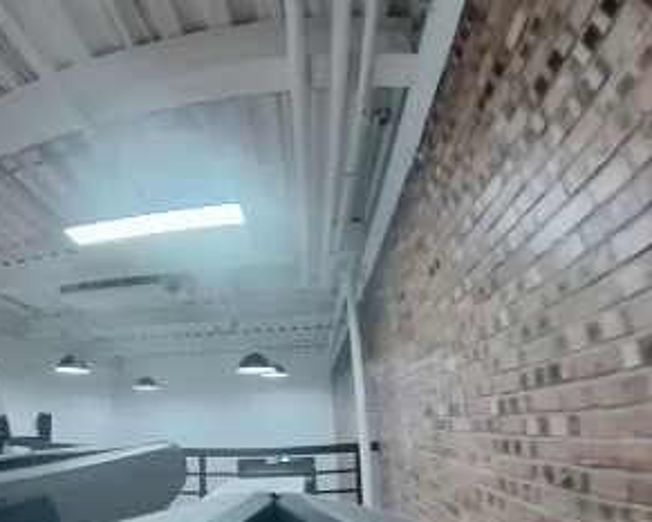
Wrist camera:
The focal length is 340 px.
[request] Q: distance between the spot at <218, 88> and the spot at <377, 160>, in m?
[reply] approx. 1.412 meters
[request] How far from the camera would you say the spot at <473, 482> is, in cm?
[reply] approx. 105.4 centimeters
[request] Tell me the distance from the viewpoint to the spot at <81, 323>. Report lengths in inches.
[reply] approx. 181.1 inches
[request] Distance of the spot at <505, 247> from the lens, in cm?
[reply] approx. 97.3 centimeters
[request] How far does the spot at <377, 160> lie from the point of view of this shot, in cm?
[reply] approx. 261.3 centimeters
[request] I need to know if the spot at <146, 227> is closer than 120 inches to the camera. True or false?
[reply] true
